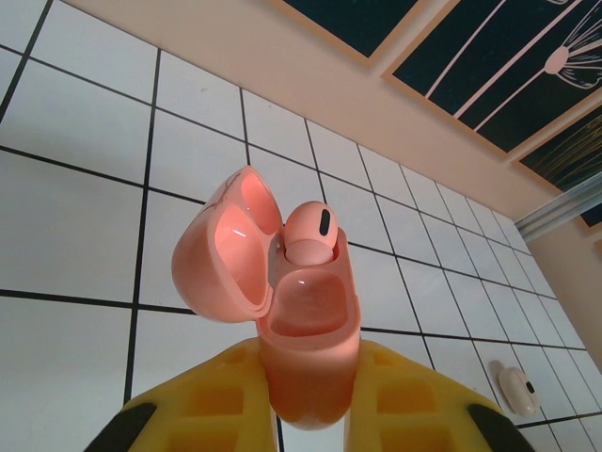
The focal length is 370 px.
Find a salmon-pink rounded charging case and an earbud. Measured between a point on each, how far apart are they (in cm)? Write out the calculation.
Salmon-pink rounded charging case: pixel (287, 308), depth ≈ 8.3 cm
Earbud: pixel (312, 225), depth ≈ 9.8 cm
Gap in the image plane ≈ 1.9 cm
Depth gap = 9.8 − 8.3 = 1.5 cm
Straight-line distance = √(gap in the image plane² + depth gap²) = √(1.9² + 1.5²) = 2.4 cm
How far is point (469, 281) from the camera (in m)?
0.547
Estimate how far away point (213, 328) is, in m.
0.263
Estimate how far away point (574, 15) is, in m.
0.453
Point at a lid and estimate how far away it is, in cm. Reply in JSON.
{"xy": [227, 297], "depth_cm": 6.6}
